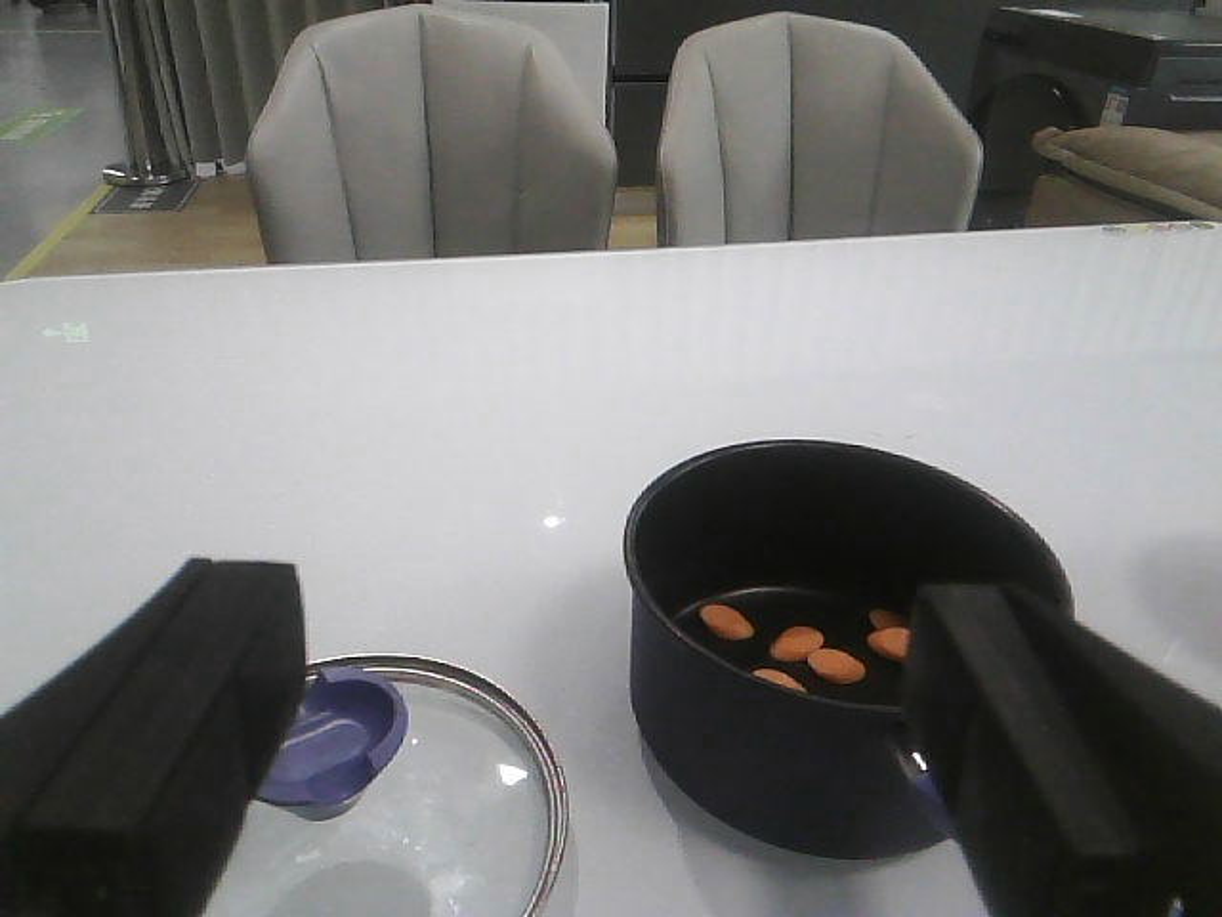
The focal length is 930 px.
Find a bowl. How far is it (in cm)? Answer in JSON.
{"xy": [816, 533], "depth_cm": 46.0}
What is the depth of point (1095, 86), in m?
1.953
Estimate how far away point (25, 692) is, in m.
0.413
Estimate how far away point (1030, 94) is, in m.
2.129
